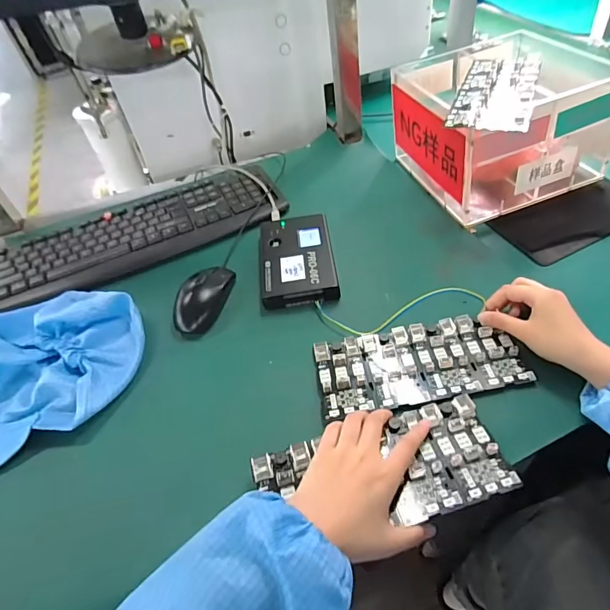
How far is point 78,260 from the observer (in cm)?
65.1

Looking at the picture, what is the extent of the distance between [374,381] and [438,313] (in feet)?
0.391

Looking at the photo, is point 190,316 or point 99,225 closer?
point 190,316

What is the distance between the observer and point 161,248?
0.652 m

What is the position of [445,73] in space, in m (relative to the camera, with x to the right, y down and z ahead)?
(0.244, -0.402, 0.718)

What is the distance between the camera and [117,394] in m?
0.509

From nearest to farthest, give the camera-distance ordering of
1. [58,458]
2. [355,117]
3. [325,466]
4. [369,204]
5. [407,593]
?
[325,466], [58,458], [369,204], [355,117], [407,593]

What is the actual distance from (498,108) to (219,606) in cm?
60.9

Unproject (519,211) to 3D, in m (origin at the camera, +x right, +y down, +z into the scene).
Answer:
(0.352, -0.153, 0.678)

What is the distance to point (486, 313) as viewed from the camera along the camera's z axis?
0.481m

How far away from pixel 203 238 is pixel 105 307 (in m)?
0.176

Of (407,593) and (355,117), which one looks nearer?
(355,117)

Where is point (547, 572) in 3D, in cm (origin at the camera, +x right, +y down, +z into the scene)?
(31.5, 34.6, 55.0)

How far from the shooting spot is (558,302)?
1.410 feet

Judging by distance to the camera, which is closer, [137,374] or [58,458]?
[58,458]

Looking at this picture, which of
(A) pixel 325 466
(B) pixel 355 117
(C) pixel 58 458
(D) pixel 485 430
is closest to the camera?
(A) pixel 325 466

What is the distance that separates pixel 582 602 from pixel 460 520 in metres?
0.308

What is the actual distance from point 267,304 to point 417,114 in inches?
15.32

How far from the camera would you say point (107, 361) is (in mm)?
529

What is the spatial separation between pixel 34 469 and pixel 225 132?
0.596m

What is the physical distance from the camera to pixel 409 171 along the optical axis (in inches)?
30.29

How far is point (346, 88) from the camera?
2.458 ft

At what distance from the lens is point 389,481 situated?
359mm
